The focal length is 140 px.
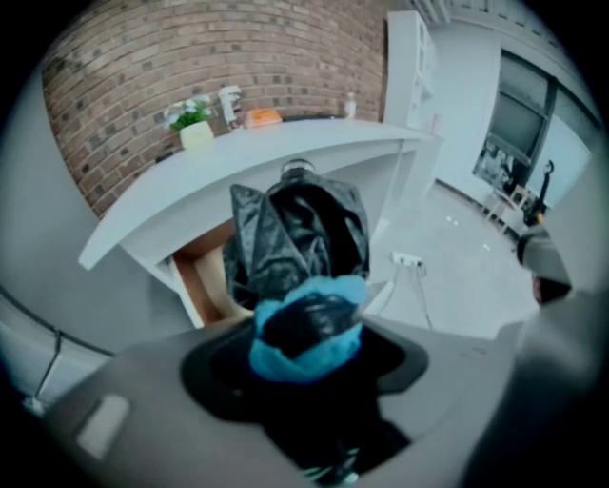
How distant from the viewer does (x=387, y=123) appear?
1.01 meters

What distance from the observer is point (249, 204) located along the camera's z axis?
93mm

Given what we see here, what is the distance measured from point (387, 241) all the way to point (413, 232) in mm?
336

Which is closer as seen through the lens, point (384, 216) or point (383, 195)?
point (383, 195)

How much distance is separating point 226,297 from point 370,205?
0.78 metres

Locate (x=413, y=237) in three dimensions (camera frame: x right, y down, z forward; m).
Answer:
(0.886, -0.047, 1.027)

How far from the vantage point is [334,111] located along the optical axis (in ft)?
2.49

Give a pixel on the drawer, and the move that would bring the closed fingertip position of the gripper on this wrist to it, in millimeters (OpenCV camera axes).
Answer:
[201,281], offset (-243, 32, 165)

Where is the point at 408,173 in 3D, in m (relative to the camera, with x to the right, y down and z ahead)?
(0.629, -0.427, 0.721)

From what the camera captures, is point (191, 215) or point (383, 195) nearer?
point (191, 215)

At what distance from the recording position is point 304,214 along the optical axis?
104mm

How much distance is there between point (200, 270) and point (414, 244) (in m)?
1.31

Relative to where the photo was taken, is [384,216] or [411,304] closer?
[411,304]

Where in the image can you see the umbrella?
(302, 233)

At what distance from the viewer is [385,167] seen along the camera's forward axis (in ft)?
1.84

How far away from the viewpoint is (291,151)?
0.15 meters

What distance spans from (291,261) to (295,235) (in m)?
0.02

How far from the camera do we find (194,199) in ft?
0.49

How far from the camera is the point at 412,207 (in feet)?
4.22
